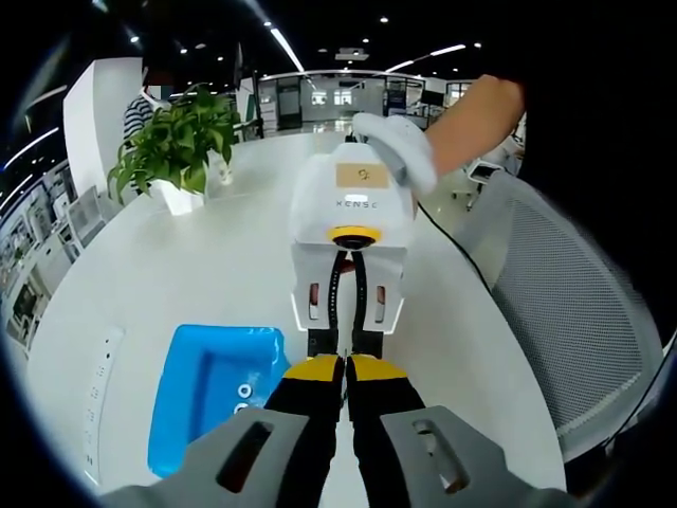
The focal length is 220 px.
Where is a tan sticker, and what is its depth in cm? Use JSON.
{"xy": [351, 174], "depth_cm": 10.2}
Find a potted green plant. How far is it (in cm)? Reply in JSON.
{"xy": [167, 156], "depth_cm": 35.9}
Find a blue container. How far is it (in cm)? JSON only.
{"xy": [209, 360], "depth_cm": 20.0}
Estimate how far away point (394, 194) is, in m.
0.101
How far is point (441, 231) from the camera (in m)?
0.401
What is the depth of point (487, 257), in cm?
31.5
